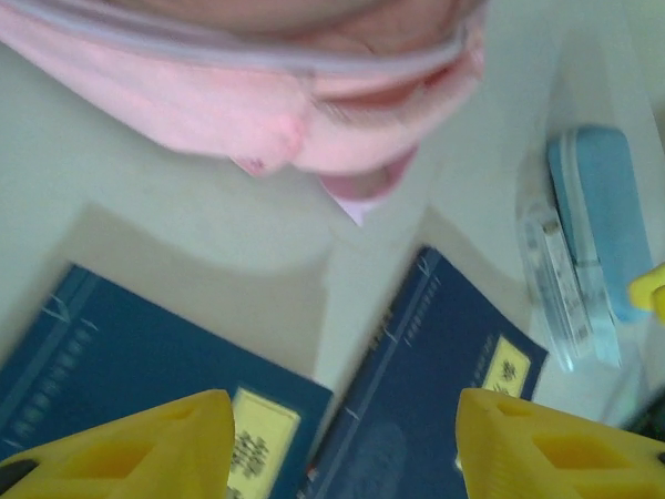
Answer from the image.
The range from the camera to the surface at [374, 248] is 267 millimetres.
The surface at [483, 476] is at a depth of 78 millimetres.
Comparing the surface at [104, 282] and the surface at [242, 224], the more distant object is the surface at [242, 224].
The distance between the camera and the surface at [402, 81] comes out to 214 millimetres.
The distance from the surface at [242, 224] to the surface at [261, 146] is 45 millimetres.
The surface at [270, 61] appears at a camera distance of 171 millimetres.
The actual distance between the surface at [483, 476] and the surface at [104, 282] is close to 163 millimetres.
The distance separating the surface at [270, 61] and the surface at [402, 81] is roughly 74 millimetres.
